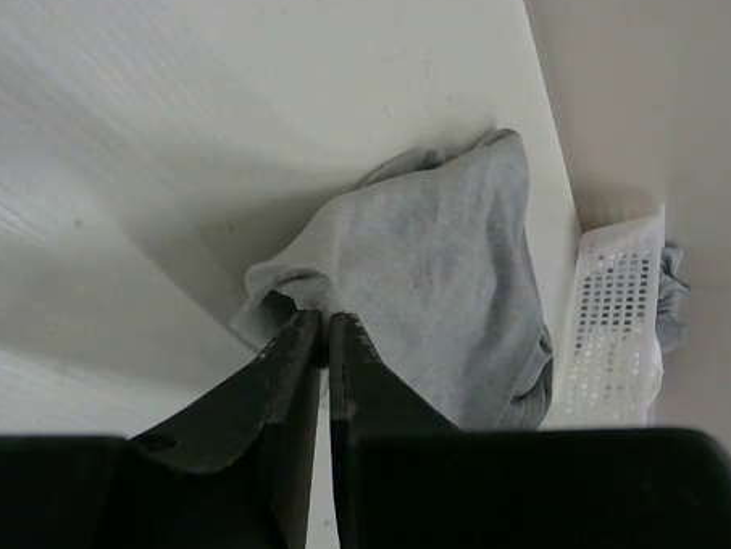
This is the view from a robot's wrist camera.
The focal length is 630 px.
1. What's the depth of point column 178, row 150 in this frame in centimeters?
21 cm
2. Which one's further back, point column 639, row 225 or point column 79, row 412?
point column 639, row 225
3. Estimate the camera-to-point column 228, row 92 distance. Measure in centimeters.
23 cm
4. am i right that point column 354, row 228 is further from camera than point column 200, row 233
yep
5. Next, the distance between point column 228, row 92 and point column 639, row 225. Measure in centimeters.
73 cm
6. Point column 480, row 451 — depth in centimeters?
3 cm
